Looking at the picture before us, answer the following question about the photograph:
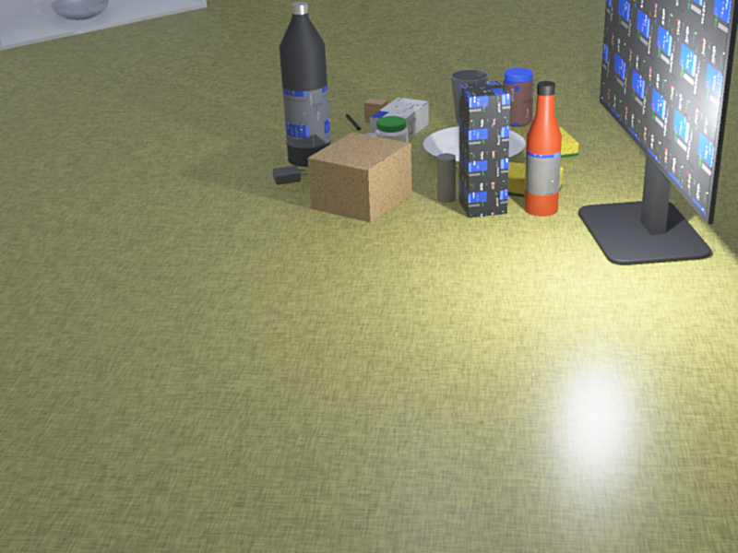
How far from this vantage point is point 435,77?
2.615 meters

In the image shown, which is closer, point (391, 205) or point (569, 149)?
point (391, 205)

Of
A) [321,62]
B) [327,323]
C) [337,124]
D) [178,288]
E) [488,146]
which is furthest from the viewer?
[337,124]

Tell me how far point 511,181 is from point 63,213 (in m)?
0.820

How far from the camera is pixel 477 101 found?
180.8 centimetres

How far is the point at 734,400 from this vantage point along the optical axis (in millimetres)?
1391

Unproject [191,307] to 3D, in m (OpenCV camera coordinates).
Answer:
(-0.271, 0.047, 1.660)

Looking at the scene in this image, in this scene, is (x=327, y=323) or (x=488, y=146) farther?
(x=488, y=146)

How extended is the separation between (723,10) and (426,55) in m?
1.419

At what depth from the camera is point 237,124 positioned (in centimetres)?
237.4

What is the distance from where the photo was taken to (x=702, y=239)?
177.8 centimetres

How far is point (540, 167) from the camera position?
1859mm

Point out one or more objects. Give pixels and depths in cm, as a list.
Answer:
- monitor [667,119]: 165.0 cm
- cylinder [446,178]: 194.5 cm

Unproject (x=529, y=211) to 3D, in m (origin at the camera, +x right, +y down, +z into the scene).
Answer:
(0.281, -0.114, 1.909)

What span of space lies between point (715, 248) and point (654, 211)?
114mm

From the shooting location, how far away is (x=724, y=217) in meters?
1.868

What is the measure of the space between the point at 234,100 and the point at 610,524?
63.15 inches

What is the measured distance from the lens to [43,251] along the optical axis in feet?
6.081
